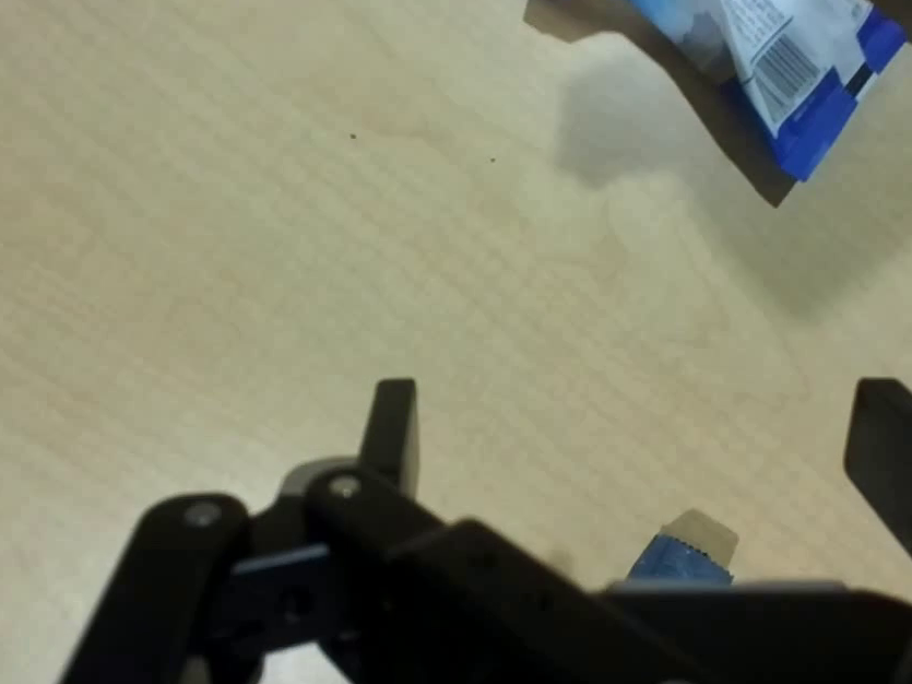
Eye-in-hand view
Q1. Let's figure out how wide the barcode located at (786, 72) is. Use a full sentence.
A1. A grasp on the barcode located at (786, 72) requires a jaw opening of about 0.02 metres.

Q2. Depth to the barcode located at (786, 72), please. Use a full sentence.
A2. The distance between the lens and the barcode located at (786, 72) is 0.28 metres.

